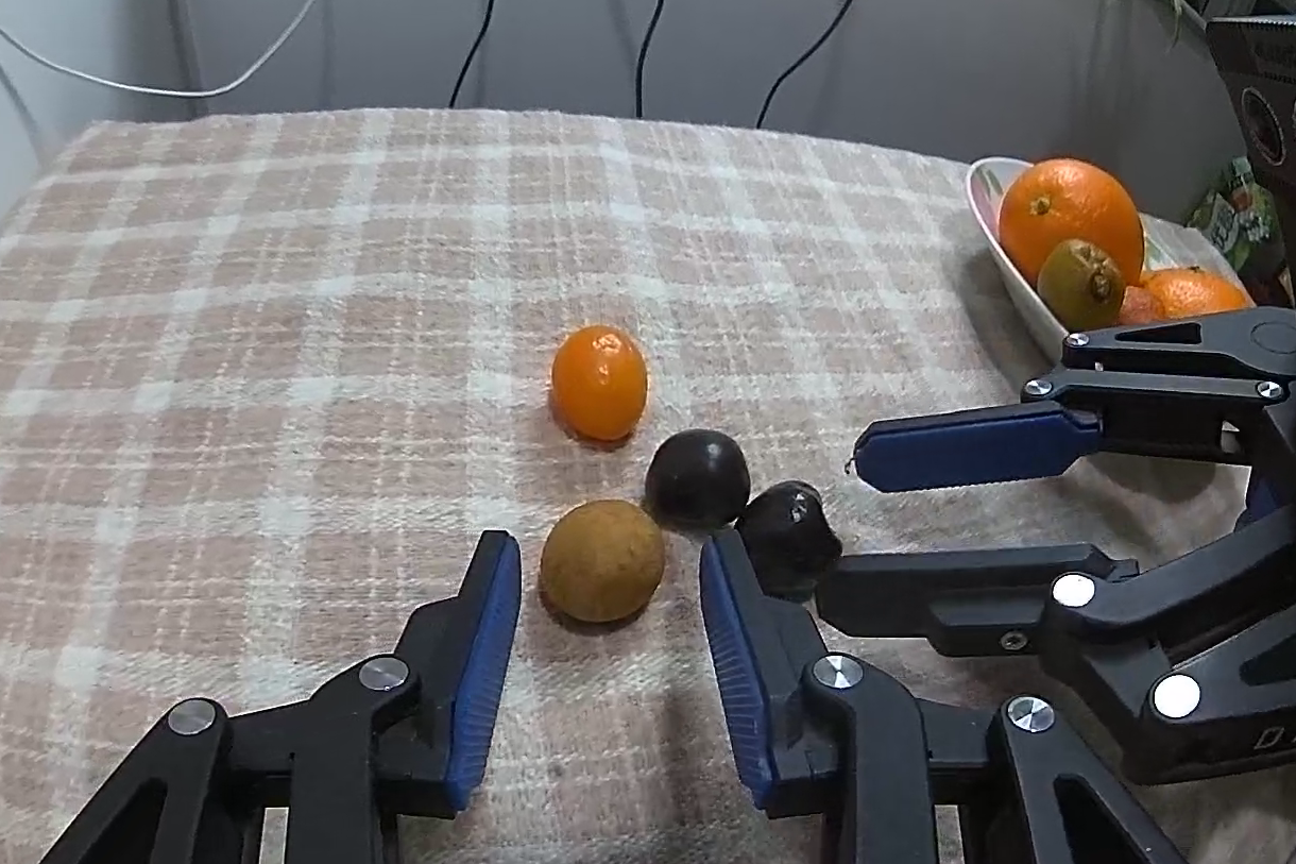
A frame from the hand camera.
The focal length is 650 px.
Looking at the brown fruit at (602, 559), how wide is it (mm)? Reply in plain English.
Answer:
The width across the brown fruit at (602, 559) works out to 25 millimetres.
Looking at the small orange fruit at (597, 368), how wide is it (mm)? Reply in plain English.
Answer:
The width across the small orange fruit at (597, 368) works out to 24 millimetres.
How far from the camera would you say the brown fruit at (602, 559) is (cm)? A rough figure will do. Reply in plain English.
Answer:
The brown fruit at (602, 559) has a depth from the camera of 13 centimetres.
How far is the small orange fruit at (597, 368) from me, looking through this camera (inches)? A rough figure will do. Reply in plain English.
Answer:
The camera sees the small orange fruit at (597, 368) at a depth of 6 inches.
